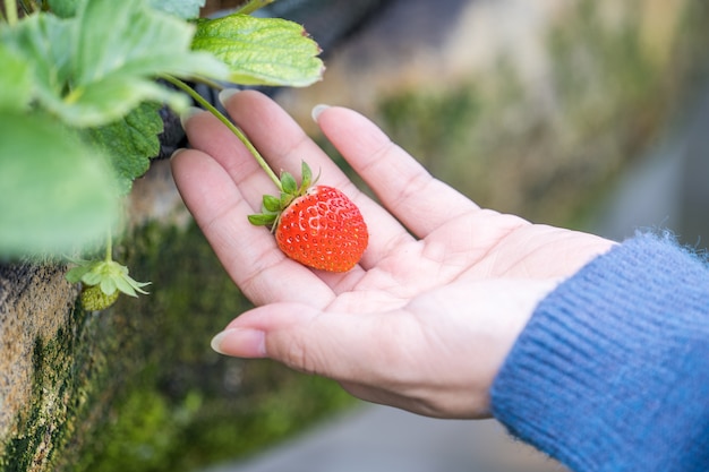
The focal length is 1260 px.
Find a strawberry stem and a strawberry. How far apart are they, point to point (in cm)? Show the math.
Strawberry stem: at (228, 126), depth ≈ 46.8 cm
Strawberry: at (315, 224), depth ≈ 47.1 cm
Difference across the image ≈ 4.9 cm
Depth difference = 47.1 − 46.8 = 0.3 cm
Distance = √(difference across the image² + depth difference²) = √(4.9² + 0.3²) = 4.9 cm
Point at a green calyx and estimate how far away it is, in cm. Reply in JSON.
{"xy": [105, 277], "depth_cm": 42.3}
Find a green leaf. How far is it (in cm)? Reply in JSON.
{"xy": [261, 50], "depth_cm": 42.5}
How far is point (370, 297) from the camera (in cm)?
47.7
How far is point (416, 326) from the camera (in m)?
0.43
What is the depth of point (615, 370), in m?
0.44
